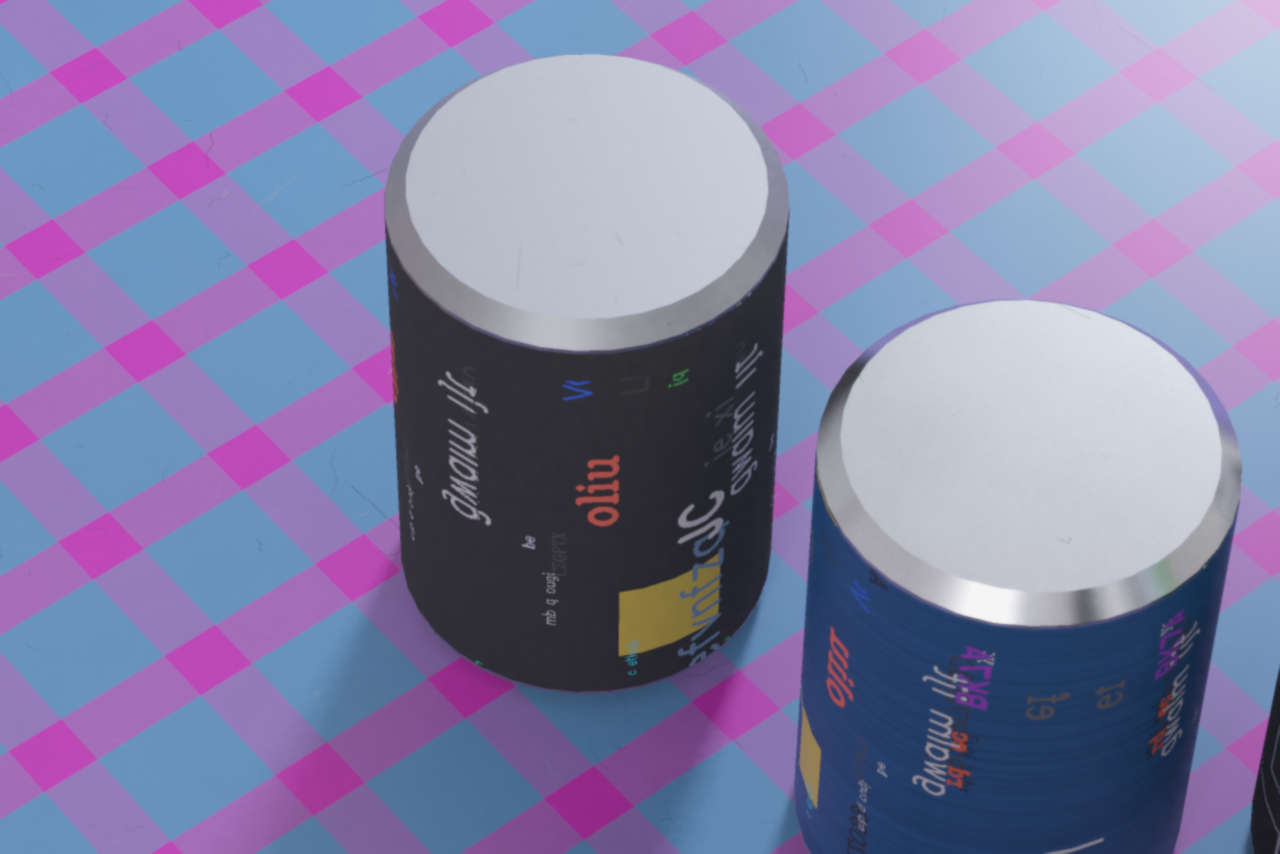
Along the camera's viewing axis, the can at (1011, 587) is 74.3 cm out.
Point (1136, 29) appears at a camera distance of 98.5 cm.
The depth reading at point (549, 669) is 85.4 cm.
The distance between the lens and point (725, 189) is 80.2 cm.
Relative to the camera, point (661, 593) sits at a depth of 84.0 cm.
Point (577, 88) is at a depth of 81.8 cm.
